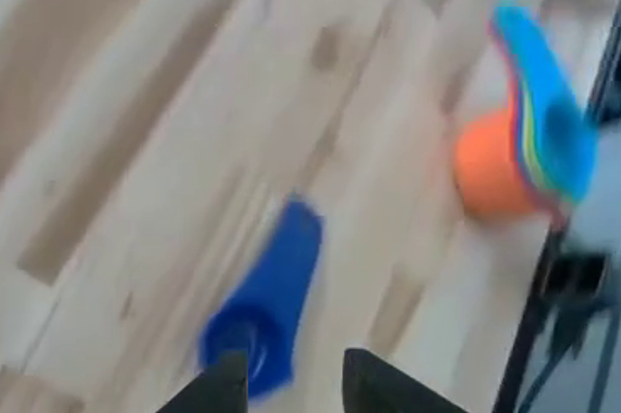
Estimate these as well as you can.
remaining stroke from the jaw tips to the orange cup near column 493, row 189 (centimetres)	30.0
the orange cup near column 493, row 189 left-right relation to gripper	right
